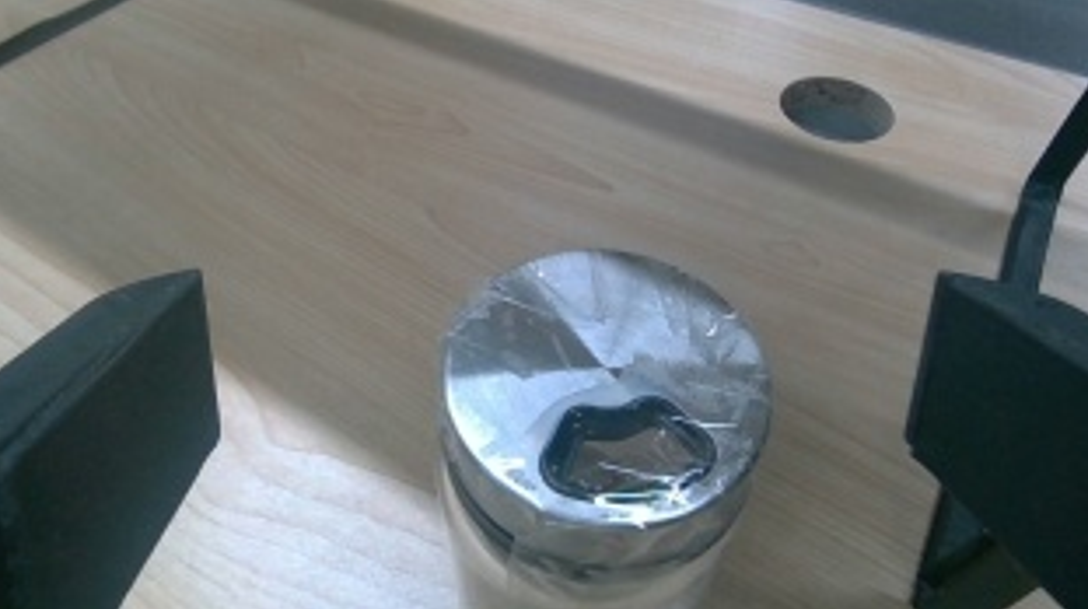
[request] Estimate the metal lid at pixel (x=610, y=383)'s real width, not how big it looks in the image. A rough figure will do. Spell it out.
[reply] Seven centimetres.
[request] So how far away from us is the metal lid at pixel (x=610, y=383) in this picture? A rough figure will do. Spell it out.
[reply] Sixteen centimetres.
